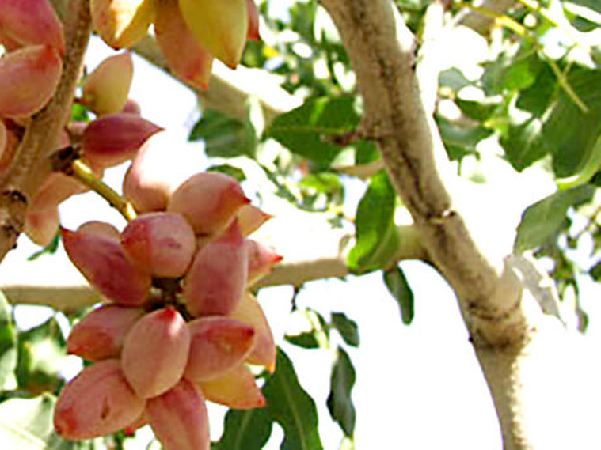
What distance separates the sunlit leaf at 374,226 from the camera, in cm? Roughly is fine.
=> Somewhere near 55 cm.
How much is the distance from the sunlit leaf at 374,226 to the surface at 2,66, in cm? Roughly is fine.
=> Straight line: 21 cm.
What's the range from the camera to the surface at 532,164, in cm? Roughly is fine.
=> About 58 cm.
